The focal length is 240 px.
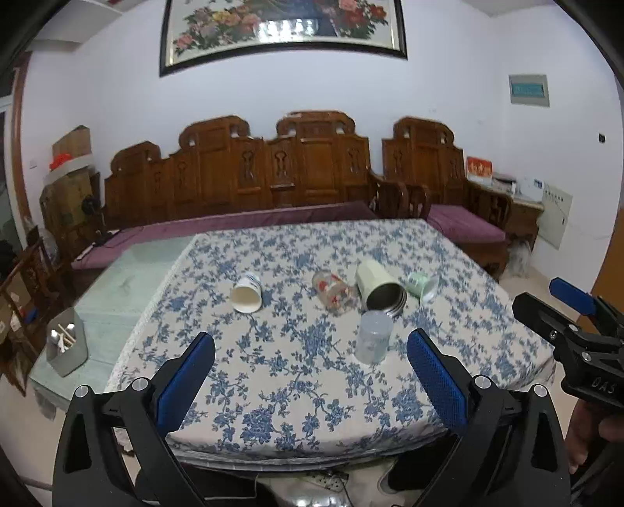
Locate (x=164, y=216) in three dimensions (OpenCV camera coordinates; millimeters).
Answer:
(-1076, -356, 1492)

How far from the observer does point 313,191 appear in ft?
5.005

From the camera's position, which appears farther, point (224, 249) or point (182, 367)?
point (224, 249)

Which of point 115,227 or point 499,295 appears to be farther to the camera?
point 115,227

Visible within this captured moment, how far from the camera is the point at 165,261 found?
74.0 centimetres

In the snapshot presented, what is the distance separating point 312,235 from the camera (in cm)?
86.1

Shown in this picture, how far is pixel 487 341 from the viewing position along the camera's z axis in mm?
389

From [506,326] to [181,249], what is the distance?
41.20 inches

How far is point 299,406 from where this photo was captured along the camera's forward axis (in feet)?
1.052

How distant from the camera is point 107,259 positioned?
1.014 m

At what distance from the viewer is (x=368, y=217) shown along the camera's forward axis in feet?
4.371

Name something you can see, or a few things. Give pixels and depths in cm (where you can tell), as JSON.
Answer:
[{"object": "blue-flowered tablecloth", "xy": [273, 374], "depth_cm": 37.4}, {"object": "cream steel-lined mug", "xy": [380, 291]}, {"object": "printed glass", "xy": [334, 292]}, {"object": "white paper cup", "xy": [247, 293], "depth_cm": 49.7}, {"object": "clear plastic cup", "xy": [373, 336]}, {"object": "small green cup", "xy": [422, 286], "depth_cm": 49.5}]

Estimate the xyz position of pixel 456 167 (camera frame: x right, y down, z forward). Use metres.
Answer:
(1.117, -0.753, 1.501)

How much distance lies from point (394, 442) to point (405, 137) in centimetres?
173.8

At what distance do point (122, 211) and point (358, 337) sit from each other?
199.1cm

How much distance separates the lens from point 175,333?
449 millimetres

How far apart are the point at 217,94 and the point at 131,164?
2.772 feet

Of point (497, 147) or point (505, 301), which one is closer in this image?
point (505, 301)
